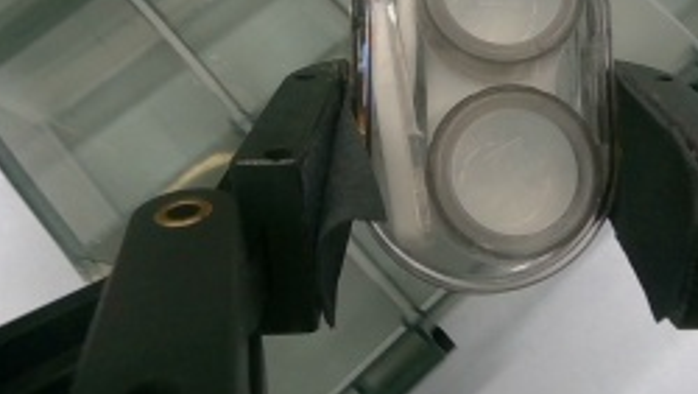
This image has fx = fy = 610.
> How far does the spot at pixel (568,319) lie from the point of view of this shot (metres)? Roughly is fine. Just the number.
0.17
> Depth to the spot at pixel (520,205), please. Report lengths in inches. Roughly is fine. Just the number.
3
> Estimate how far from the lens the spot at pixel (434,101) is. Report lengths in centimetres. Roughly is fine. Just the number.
9
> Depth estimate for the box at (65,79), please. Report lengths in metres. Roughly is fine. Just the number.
0.21
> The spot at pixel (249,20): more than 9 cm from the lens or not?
Yes
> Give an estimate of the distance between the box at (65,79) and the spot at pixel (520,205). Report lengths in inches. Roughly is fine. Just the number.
7
